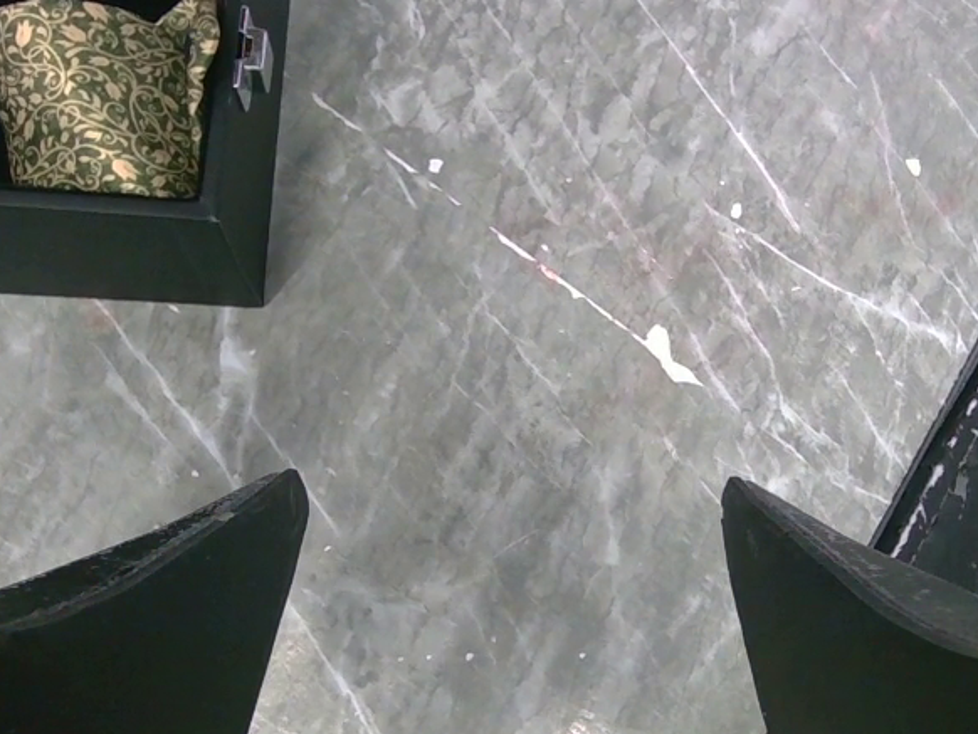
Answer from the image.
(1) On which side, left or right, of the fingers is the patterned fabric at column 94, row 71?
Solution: left
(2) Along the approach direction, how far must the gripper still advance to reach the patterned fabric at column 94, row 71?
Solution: 5.5 inches
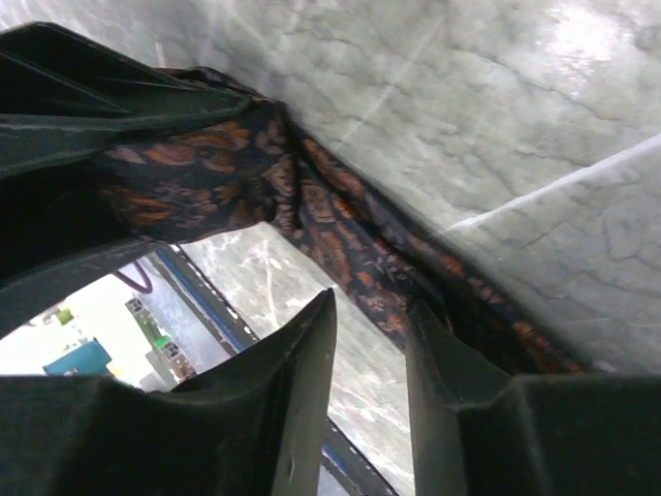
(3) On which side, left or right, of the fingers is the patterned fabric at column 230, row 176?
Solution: left
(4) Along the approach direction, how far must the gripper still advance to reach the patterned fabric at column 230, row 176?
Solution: 1.2 inches
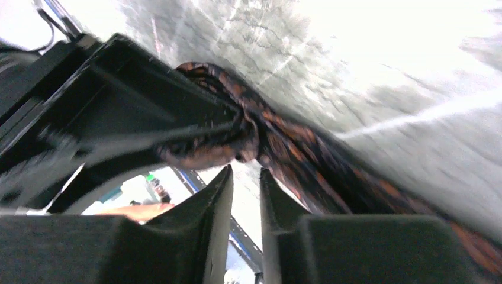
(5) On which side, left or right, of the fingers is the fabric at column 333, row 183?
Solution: right
